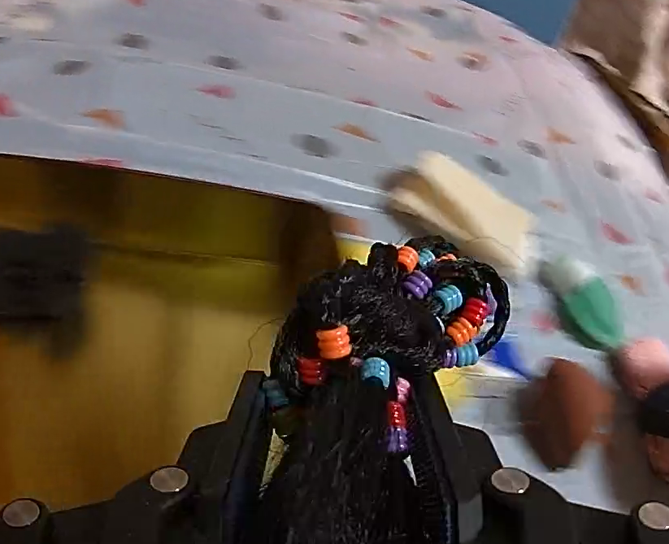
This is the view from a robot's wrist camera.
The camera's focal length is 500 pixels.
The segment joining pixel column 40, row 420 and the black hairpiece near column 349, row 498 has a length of seven inches.
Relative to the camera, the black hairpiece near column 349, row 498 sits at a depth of three inches.
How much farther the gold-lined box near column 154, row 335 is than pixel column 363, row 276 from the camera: four inches.
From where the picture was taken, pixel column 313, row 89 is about twenty inches away.
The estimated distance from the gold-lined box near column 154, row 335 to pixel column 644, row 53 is forty-nine inches.
